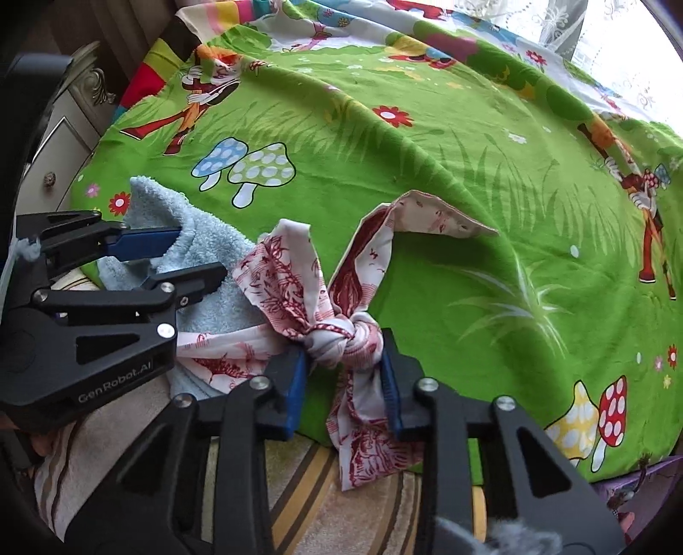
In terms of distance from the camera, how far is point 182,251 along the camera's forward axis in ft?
0.450

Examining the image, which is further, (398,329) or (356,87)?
(356,87)

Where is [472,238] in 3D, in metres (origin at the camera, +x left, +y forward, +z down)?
(-0.075, 0.141, -0.016)

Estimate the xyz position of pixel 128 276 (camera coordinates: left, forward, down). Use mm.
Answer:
(144, 131, 7)

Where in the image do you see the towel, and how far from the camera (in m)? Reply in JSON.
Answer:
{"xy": [205, 238], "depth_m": 0.141}

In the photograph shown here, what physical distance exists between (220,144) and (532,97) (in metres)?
0.377

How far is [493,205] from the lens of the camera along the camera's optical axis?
15.6 centimetres

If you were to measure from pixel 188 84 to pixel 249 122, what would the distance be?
171 mm

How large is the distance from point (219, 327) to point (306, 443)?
7.4cm

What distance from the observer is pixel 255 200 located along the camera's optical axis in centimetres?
16.8

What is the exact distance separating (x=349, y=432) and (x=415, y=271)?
0.293ft

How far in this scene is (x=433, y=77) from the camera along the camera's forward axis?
24.4 centimetres

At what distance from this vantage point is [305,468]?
97 millimetres

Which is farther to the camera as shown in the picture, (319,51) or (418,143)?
(319,51)

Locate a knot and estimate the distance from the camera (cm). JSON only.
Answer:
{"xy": [345, 341], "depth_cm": 9.5}

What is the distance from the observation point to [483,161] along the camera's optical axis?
175 mm

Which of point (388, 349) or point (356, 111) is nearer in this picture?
point (388, 349)

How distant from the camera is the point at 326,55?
28.9cm

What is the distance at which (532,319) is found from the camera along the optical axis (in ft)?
0.396
